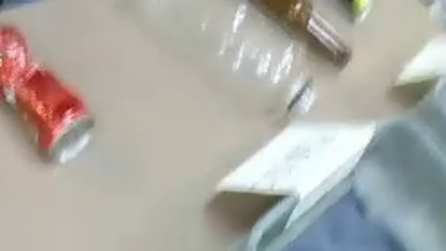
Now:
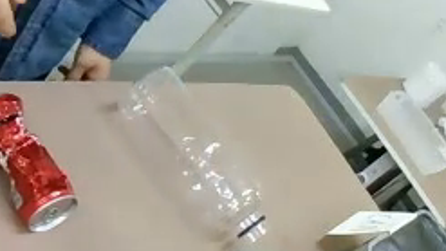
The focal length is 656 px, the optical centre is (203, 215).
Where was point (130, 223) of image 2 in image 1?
[165, 122]
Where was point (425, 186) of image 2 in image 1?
out of view
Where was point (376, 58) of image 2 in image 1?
out of view
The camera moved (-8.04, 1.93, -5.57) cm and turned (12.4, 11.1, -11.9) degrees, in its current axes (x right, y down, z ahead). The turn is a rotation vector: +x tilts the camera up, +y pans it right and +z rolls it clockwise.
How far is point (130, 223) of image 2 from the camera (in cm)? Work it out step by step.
In image 1: (165, 122)
Lens distortion: small
With the camera's turn undone = (165, 122) rotated by (-12.4, -11.1, 11.9) degrees = (42, 244)
Disparity in x = 42 − 130 = -88 px
Pixels from centre = 42 − 203 = -161 px
Depth = (focal length × move right − pixels from centre × move ahead) ÷ disparity = (656 × (-8.04) − (-161) × (-5.57)) ÷ (-88) = (-5274.24 − 896.77) ÷ (-88) = -6171.01 ÷ (-88) = 70.1 cm
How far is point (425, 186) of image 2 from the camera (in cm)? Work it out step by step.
In image 1: out of view, so can't triangulate
Depth by eye ≈ 195.6 cm
